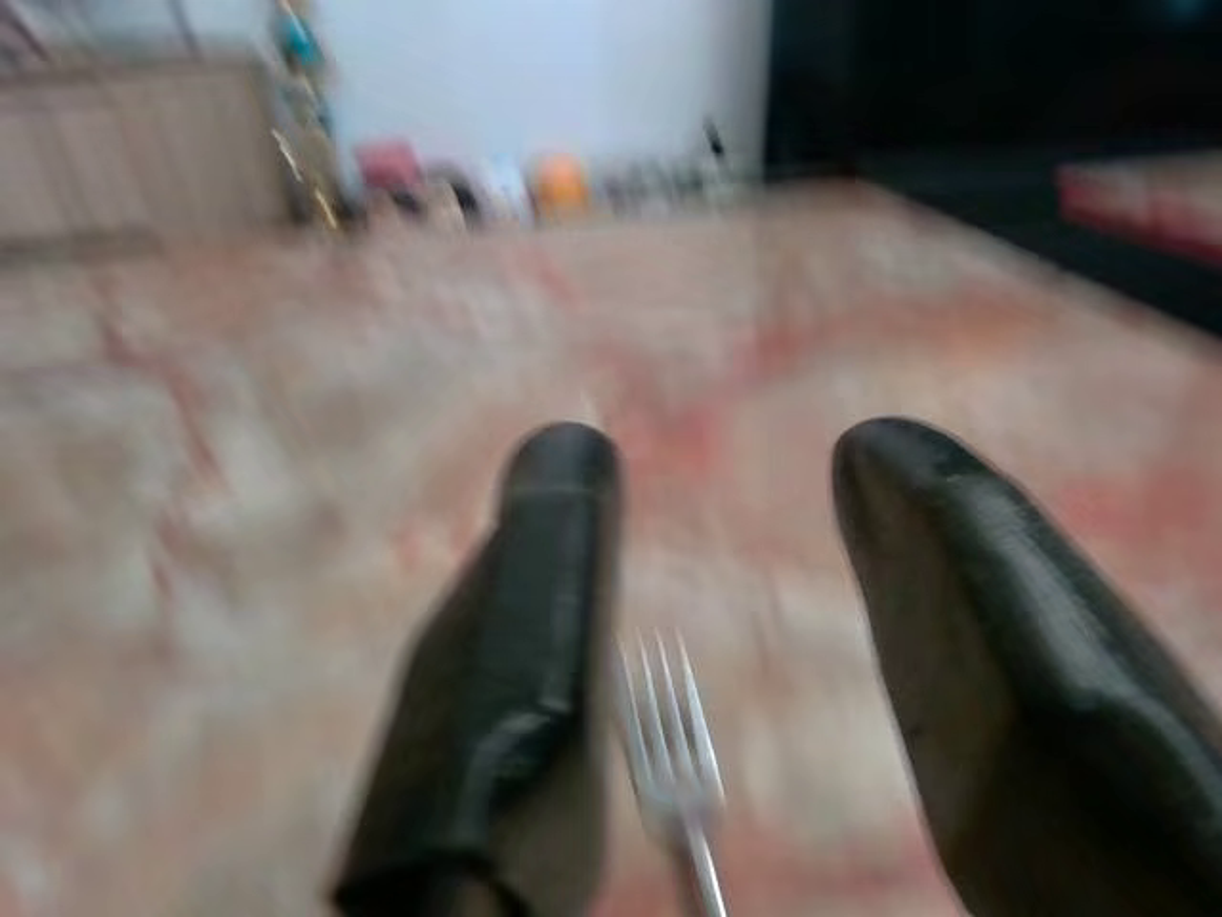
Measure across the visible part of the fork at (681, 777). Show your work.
Real span ~ 2.6 cm
Endpoints: (632, 789), (718, 769)
Span in pixels = sqrt((718 - 632)**2 + (789 - 769)**2) = 88 px
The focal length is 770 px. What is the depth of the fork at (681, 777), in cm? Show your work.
Depth = focal length * real span / span in pixels = 770 * 2.6 / 88 = 22.8 cm
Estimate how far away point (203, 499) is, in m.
0.37
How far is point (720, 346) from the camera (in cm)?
52.4
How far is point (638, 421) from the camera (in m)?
0.43
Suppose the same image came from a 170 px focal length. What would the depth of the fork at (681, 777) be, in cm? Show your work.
Depth = focal length * real span / span in pixels = 170 * 2.6 / 88 = 5.0 cm
